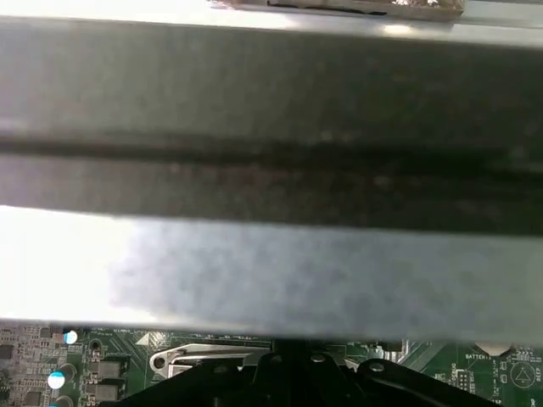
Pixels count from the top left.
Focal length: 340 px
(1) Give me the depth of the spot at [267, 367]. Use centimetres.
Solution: That's 10.7 centimetres.
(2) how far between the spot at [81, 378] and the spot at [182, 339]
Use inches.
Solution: Around 2.0 inches, point to point.
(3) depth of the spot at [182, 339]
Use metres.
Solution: Somewhere near 0.162 metres.
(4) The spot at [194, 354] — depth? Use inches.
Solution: Its depth is about 6.3 inches.
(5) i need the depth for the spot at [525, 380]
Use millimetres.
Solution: Its depth is about 164 millimetres.
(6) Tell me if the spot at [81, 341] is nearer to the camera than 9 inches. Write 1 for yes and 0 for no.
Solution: 1
